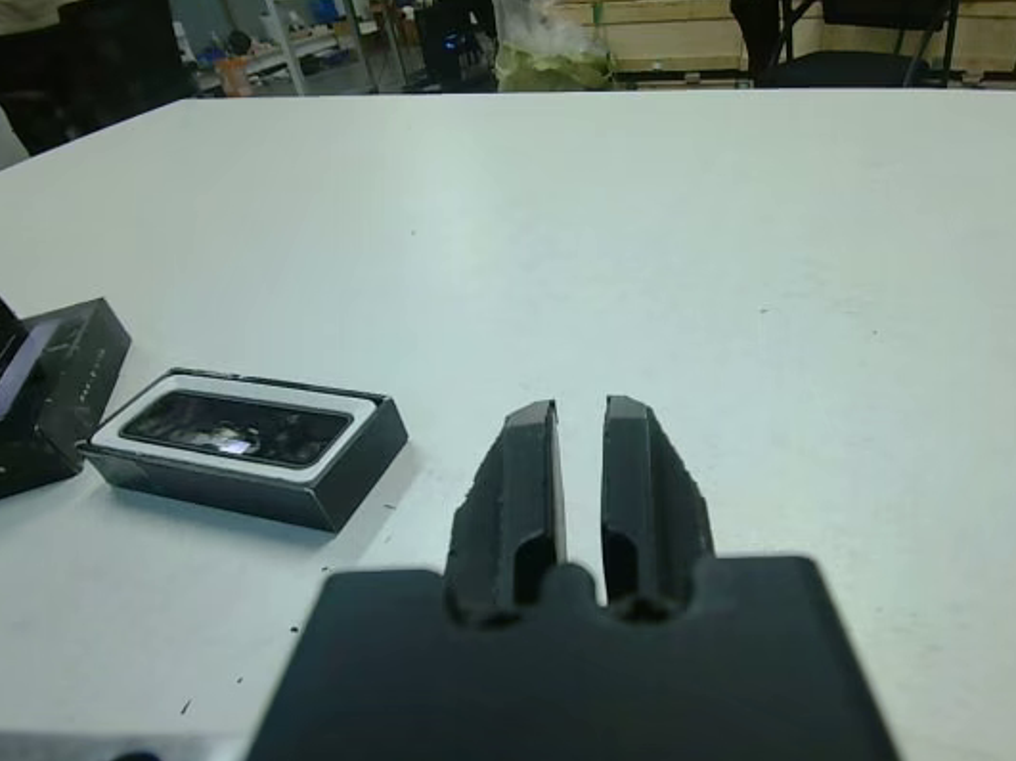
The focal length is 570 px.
If you measured the box at [259, 482] with a tape, what would you get along its longest side?
Roughly 107 mm.
Of the two, the lid at [20, 396] and the box at [259, 482], which is closest to the camera?
The box.
